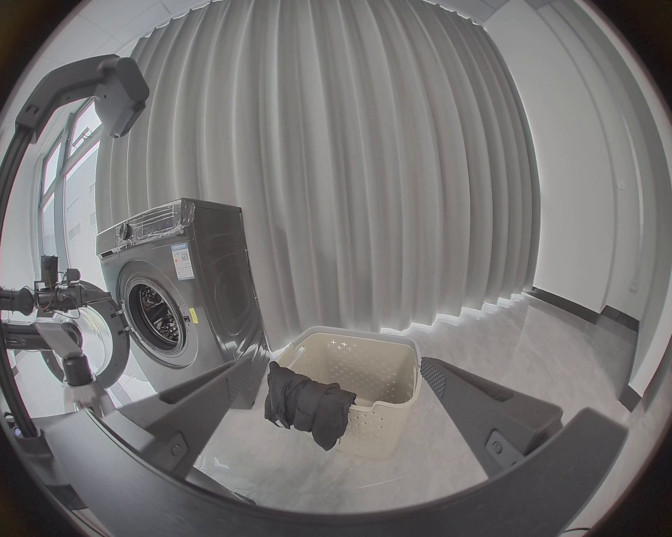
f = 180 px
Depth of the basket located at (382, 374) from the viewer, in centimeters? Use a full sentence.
The basket located at (382, 374) has a depth from the camera of 57.9 centimeters.

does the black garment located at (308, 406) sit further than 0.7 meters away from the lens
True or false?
false

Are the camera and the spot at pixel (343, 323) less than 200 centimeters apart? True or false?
true

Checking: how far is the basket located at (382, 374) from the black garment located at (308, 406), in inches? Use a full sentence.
Measured point to point, the basket located at (382, 374) and the black garment located at (308, 406) are 13.1 inches apart.

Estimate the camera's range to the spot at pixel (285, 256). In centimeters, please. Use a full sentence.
Relative to the camera, the spot at pixel (285, 256) sits at a depth of 90.6 centimeters.

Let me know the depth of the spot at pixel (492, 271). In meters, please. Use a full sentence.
Relative to the camera, the spot at pixel (492, 271) sits at a depth of 1.066 meters.

